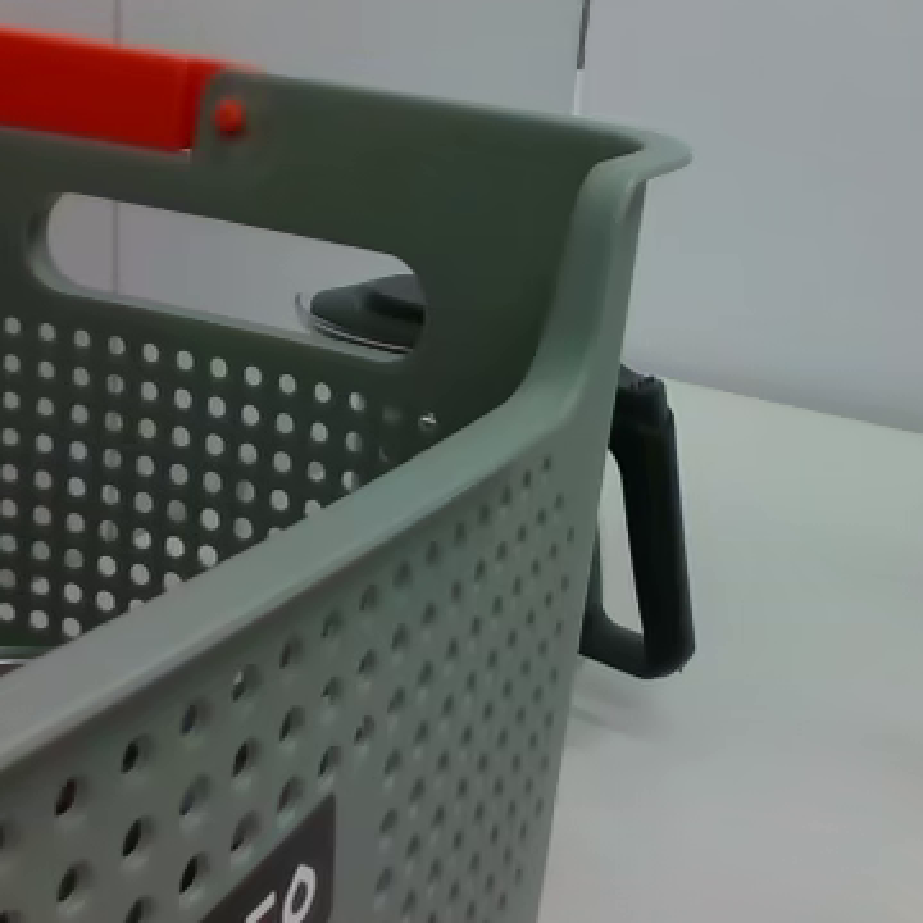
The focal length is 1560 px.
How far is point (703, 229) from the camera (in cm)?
87.3
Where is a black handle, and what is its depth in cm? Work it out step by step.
Location: (652, 649)
Edge pixels: (638, 375), (638, 675)
Span in pixels = 675 - 375 = 300 px
Real span: about 9.3 cm
Distance = focal length * real span / span in pixels = 1560 * 9.3 / 300 = 48.4 cm
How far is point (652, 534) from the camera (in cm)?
46.5
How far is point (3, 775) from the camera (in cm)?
13.9
